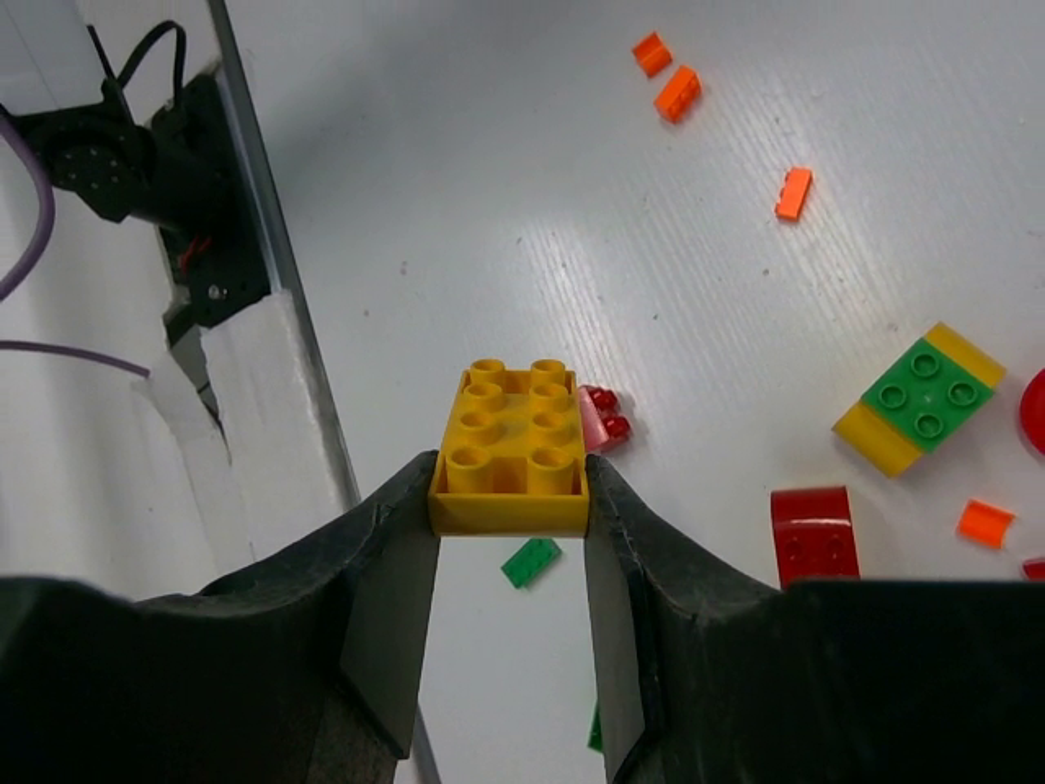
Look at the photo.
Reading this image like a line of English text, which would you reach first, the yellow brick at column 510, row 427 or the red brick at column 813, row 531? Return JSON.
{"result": "the yellow brick"}
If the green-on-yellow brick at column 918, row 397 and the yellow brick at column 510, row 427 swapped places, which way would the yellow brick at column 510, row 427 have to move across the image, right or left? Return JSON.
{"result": "right"}
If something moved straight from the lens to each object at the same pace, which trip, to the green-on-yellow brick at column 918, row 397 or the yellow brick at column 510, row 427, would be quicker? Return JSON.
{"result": "the yellow brick"}
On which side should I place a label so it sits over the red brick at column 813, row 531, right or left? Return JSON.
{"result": "right"}
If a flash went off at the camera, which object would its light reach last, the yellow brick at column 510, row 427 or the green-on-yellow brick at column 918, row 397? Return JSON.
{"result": "the green-on-yellow brick"}
